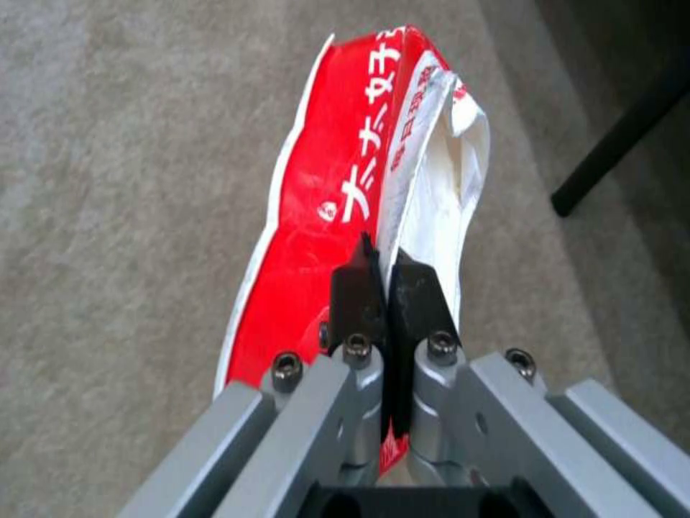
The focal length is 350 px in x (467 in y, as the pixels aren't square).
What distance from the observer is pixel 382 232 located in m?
0.126

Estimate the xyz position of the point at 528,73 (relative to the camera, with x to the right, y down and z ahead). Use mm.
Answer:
(267, -205, 502)

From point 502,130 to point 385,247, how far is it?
0.387 meters

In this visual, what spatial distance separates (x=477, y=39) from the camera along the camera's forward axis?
503 millimetres

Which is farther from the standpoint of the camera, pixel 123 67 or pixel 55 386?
pixel 123 67

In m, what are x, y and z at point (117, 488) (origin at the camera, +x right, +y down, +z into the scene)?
(-0.144, 0.108, 0.219)

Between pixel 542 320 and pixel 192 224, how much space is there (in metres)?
0.339

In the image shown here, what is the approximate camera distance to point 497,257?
36.3cm

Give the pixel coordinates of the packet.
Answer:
(316, 216)

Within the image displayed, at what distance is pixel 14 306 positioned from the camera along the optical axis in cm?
24.4

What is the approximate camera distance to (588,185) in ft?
1.278

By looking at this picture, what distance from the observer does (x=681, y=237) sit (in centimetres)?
44.4

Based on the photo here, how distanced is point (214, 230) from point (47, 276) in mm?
120

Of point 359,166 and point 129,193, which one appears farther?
point 129,193

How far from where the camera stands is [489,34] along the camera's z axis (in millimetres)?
516

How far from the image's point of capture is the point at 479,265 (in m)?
0.354

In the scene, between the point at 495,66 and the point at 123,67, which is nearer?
the point at 123,67

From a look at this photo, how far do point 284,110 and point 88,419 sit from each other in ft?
0.866
